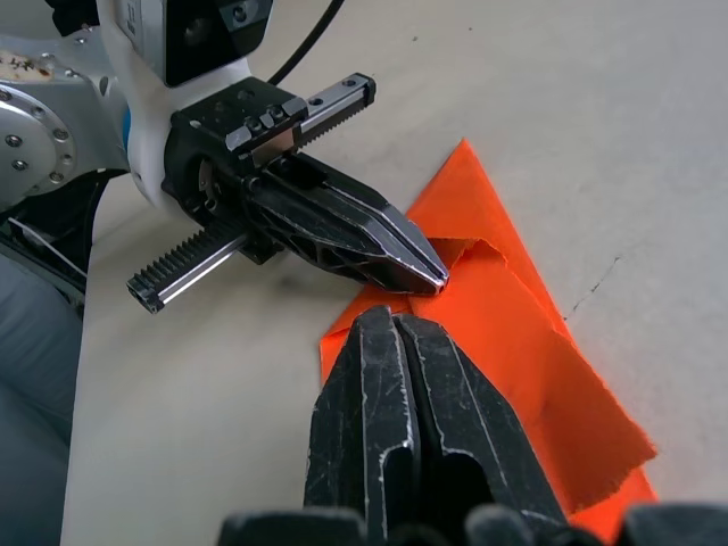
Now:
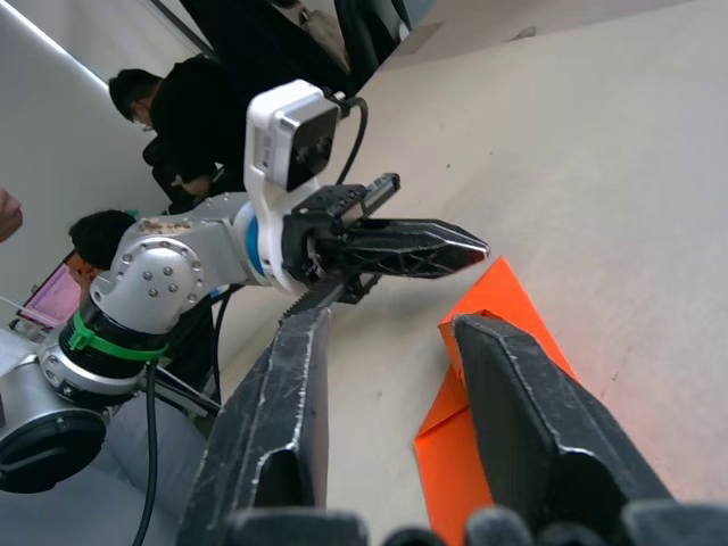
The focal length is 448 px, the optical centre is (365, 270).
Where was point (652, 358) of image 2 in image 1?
[646, 271]
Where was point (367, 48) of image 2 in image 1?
out of view
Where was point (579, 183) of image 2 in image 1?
[574, 68]
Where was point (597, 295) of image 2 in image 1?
[583, 193]
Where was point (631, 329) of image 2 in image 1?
[623, 235]
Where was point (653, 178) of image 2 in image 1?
[670, 67]
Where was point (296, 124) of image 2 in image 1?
out of view
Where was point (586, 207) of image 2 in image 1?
[580, 94]
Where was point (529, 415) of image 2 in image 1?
on the gripper
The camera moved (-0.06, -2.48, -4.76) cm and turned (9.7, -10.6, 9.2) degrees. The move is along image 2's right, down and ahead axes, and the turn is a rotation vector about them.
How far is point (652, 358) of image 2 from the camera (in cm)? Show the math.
Same point in image 1: (646, 271)
Lens distortion: small
Corrected for the turn = (646, 271) rotated by (-9.7, 10.6, -9.2) degrees = (783, 294)
Shift in x = 783 - 652 = 131 px
Pixels from centre = 783 - 365 = 418 px
Depth = (focal length · move right - pixels from centre · move ahead) / shift = (448 · (-0.06) - 418 · (-4.76)) / 131 = (-26.88 - (-1989.68)) / 131 = 1962.8 / 131 = 15.0 cm
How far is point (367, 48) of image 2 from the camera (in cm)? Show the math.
Same point in image 1: out of view, so can't triangulate
Depth ≈ 75.8 cm
